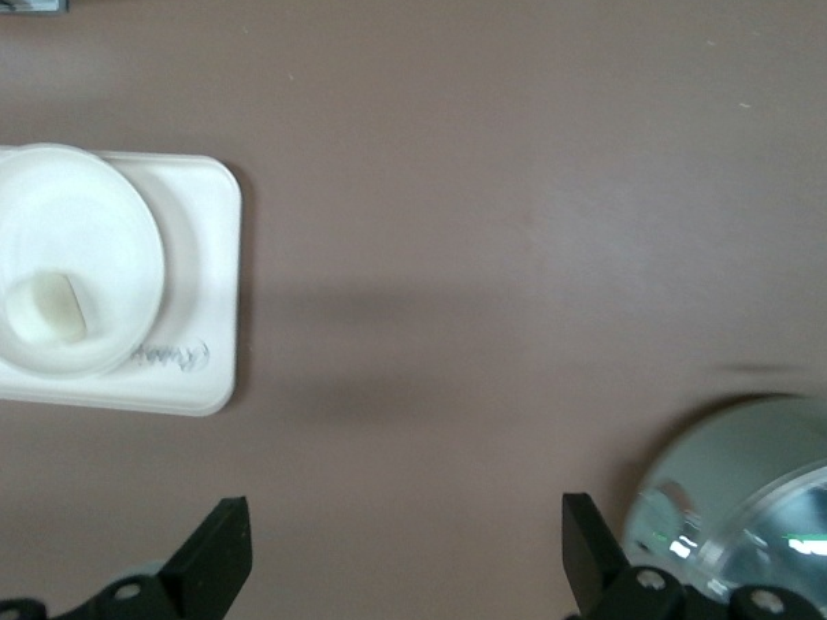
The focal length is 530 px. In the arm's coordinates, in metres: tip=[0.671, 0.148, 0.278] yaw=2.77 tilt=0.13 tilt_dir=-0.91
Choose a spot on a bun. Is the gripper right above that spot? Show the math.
Bun: pixel (52, 308)
Where the gripper would land: (464, 365)
Error right in the picture ~ -0.339 m
Error up in the picture ~ 0.055 m
Picture right, in the arm's axes = (cos(yaw), sin(yaw)) = (cos(2.77), sin(2.77)) = (-0.932, 0.363)
Picture up, in the arm's axes = (-sin(yaw), cos(yaw)) = (-0.363, -0.932)
Move = error right * picture right + error up * picture up = -0.339 * (-0.932, 0.363) + 0.055 * (-0.363, -0.932) = (0.296, -0.174) m
Target = tip + move = (0.671, 0.148) + (0.296, -0.174) = (0.967, -0.026) m
Distance to move = sqrt(0.296**2 + (-0.174)**2) = 0.343 m
Lined up (within 0.02 m)? 0.343 >= 0.02, so no
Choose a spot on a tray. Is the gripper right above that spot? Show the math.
Tray: pixel (200, 296)
Where the gripper would land: (464, 365)
Error right in the picture ~ -0.229 m
Error up in the picture ~ 0.062 m
Picture right, in the arm's axes = (cos(yaw), sin(yaw)) = (cos(2.77), sin(2.77)) = (-0.932, 0.363)
Picture up, in the arm's axes = (-sin(yaw), cos(yaw)) = (-0.363, -0.932)
Move = error right * picture right + error up * picture up = -0.229 * (-0.932, 0.363) + 0.062 * (-0.363, -0.932) = (0.191, -0.141) m
Target = tip + move = (0.671, 0.148) + (0.191, -0.141) = (0.862, 0.007) m
Distance to move = sqrt(0.191**2 + (-0.141)**2) = 0.237 m
Lined up (within 0.02 m)? 0.237 >= 0.02, so no
